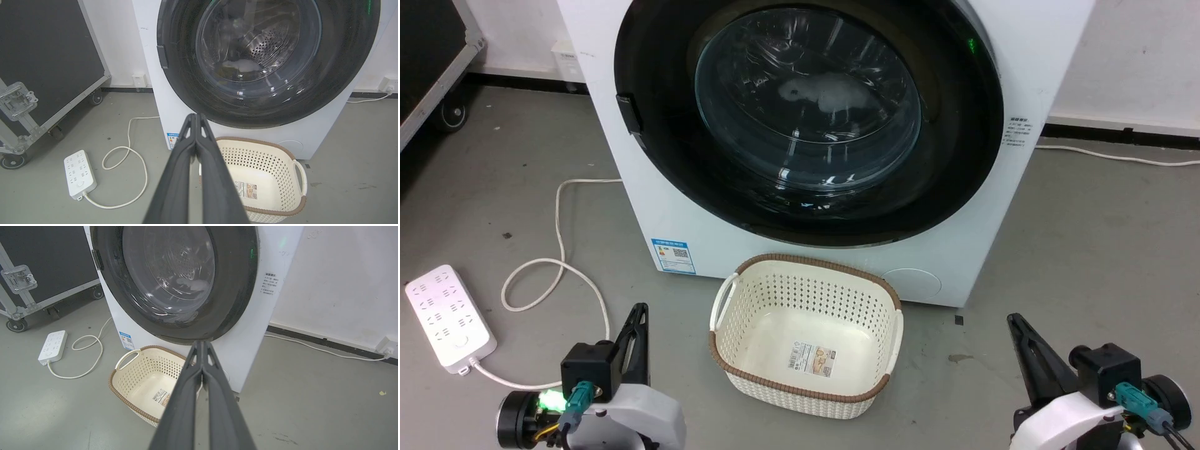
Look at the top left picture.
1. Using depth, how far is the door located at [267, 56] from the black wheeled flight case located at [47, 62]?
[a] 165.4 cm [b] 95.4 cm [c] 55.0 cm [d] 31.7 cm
b
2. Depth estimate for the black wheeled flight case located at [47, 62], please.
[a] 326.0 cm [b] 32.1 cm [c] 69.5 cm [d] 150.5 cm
c
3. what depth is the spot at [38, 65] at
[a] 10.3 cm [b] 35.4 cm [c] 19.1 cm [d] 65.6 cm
d
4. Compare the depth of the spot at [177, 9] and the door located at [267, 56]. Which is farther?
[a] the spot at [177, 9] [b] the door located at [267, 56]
b
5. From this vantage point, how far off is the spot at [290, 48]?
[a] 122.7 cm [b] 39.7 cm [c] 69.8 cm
b
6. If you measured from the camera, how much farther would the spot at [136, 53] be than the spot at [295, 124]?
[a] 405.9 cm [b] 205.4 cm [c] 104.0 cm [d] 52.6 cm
d
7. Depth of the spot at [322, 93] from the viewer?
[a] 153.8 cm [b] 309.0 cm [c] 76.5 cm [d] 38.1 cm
d
